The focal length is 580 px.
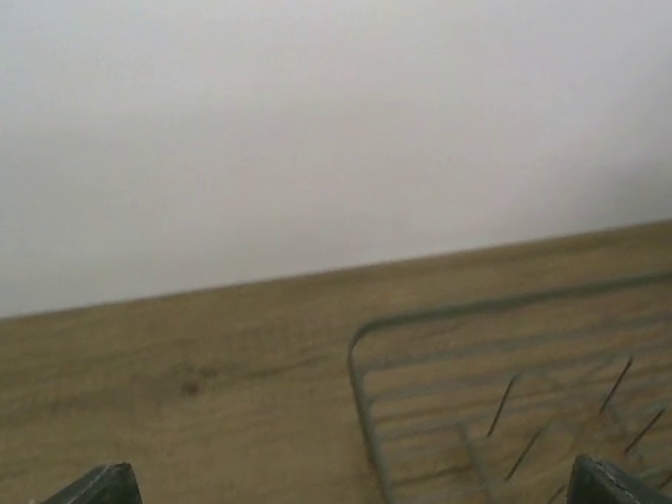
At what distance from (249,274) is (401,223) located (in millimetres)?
131

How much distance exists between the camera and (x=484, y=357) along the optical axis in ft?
1.437

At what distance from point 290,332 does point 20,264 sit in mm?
201

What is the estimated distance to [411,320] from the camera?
46.1cm

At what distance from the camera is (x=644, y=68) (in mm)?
419

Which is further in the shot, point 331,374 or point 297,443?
point 331,374

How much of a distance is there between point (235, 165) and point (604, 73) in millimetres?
268

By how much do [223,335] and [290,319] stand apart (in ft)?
0.174

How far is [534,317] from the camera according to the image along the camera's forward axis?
46.7 centimetres

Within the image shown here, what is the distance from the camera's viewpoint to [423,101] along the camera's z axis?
1.302 ft

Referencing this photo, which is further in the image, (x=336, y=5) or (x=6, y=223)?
(x=6, y=223)

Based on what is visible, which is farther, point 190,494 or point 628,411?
point 628,411

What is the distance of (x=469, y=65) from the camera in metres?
0.385

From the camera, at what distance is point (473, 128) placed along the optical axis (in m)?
0.423

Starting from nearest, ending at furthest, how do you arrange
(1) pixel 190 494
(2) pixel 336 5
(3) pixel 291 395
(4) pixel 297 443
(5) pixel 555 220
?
(2) pixel 336 5
(1) pixel 190 494
(4) pixel 297 443
(3) pixel 291 395
(5) pixel 555 220

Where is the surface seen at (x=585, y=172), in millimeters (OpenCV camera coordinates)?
(207, -66, 481)

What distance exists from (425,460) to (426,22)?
27.8cm

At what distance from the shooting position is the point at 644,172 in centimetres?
49.9

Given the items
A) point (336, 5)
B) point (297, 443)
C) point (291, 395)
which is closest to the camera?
point (336, 5)

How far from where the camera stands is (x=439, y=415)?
0.402m

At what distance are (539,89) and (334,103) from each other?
0.485ft

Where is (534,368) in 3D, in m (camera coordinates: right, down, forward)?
(0.151, 0.088, 0.432)

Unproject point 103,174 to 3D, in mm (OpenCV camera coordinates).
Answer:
(-151, -50, 383)
